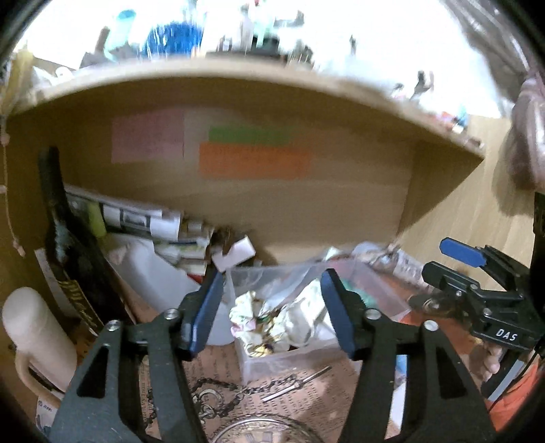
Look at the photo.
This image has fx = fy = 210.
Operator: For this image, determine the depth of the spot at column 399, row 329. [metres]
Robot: Approximately 0.065 m.
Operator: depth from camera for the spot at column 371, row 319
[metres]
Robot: Approximately 0.070 m.
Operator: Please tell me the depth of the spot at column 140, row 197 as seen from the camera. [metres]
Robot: Approximately 0.337 m.
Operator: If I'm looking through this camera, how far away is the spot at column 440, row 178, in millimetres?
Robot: Approximately 379 mm.
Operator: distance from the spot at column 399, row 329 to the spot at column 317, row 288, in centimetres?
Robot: Approximately 18.9 cm.
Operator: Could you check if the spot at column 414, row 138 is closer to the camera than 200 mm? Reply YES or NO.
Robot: NO.
